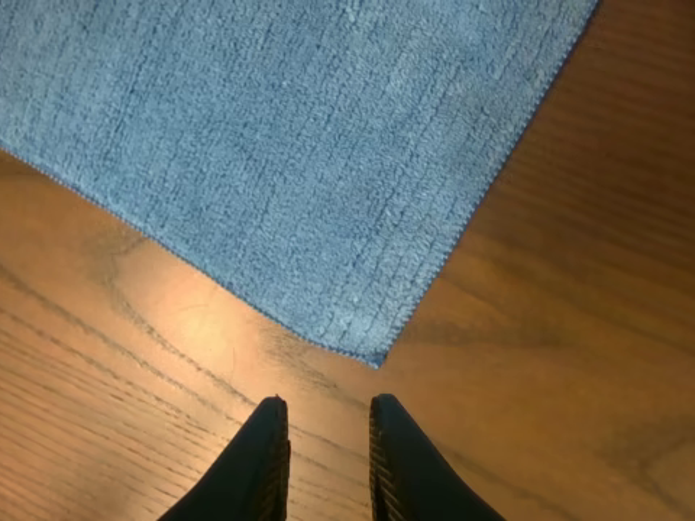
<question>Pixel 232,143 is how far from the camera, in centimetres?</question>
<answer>Around 19.3 cm.</answer>
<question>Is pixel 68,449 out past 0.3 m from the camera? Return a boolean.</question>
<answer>False</answer>
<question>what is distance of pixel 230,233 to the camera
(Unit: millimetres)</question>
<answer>Around 199 mm.</answer>
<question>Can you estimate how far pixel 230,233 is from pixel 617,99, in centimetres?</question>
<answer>Around 15.7 cm.</answer>
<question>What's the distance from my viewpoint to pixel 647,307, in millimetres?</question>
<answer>Around 181 mm.</answer>
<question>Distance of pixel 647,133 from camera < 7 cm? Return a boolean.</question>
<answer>False</answer>
